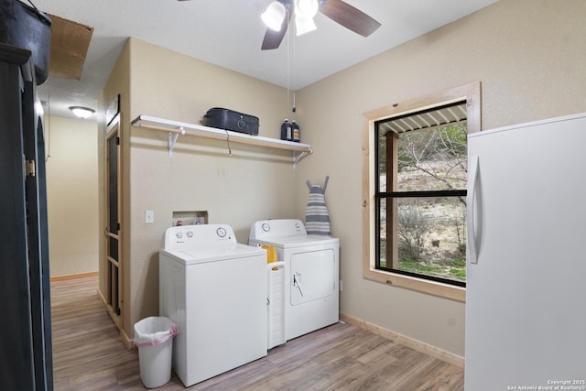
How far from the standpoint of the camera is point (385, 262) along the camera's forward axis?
298 cm

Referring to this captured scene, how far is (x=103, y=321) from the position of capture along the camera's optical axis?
123 inches

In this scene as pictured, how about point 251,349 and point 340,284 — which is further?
point 340,284

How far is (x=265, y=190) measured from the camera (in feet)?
11.2

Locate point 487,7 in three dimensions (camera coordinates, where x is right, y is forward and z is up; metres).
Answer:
(1.39, 2.11, 1.34)

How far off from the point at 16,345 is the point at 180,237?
1656 mm

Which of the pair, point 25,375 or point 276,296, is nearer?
point 25,375

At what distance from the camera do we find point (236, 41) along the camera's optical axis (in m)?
2.59

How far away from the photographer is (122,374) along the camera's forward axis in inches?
85.0

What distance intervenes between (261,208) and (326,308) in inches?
50.1

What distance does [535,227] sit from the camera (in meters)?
1.42

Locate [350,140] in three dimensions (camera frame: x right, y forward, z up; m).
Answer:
(0.59, 3.06, 0.57)

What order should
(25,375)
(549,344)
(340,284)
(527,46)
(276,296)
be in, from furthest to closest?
(340,284) → (276,296) → (527,46) → (549,344) → (25,375)

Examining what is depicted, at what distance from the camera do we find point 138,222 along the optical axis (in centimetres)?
254

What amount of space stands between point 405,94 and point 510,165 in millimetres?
1329

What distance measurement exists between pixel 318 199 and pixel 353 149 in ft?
2.20

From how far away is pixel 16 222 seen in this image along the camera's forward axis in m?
0.90

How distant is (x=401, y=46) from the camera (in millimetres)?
2629

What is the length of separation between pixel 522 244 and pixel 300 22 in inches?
65.5

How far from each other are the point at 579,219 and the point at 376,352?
1774mm

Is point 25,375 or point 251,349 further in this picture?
point 251,349

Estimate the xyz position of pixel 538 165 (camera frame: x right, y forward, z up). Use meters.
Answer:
(1.18, 1.41, 0.14)

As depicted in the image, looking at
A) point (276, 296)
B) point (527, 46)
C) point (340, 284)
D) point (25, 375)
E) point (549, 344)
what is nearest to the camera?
point (25, 375)
